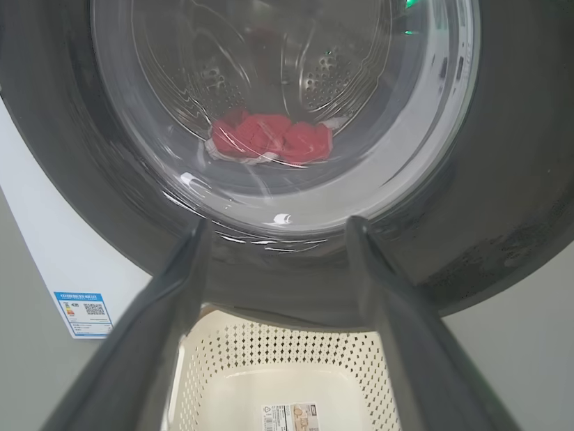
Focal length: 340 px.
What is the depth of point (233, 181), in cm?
42.4
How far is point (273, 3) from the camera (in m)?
0.36
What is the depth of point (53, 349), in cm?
56.3
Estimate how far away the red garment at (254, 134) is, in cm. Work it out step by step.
Actual size ≈ 15.4 cm
Opposite edges: (212, 129), (331, 144)
Apparent size = √((331 - 212)² + (144 - 129)²) = 120 px
Distance from the camera = focal length × actual size / apparent size = 340 × 15.4 / 120 = 43.6 cm
